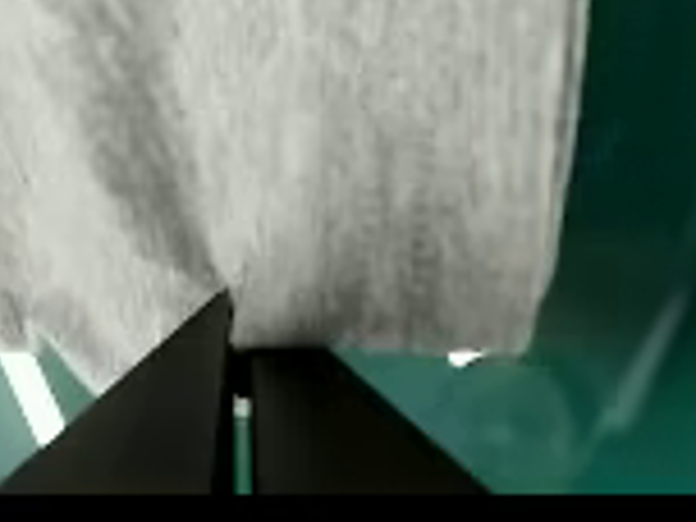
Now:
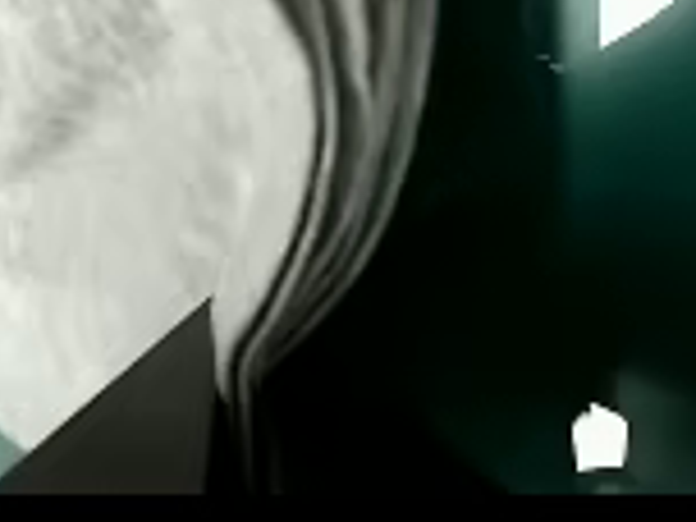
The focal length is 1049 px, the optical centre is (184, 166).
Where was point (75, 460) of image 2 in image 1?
on the gripper
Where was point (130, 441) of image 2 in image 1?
on the gripper
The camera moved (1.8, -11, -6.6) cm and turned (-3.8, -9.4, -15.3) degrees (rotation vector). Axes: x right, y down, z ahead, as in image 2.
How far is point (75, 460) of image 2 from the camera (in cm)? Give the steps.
Match in image 1: it moves with the camera, so can't triangulate
Depth by eye ~ 11.1 cm
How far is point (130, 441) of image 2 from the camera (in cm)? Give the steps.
Match in image 1: it moves with the camera, so can't triangulate
Depth by eye ~ 11.5 cm
